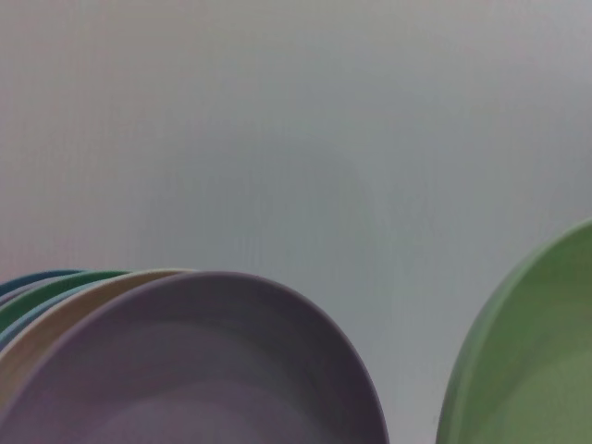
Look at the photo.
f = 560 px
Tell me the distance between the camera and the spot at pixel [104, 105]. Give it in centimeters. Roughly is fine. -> 42 cm.
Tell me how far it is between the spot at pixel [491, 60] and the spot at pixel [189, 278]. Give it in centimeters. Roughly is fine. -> 39 cm.
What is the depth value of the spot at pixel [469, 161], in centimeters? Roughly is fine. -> 50 cm.
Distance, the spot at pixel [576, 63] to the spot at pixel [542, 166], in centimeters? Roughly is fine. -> 11 cm.
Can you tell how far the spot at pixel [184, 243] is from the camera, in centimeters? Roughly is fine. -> 42 cm.
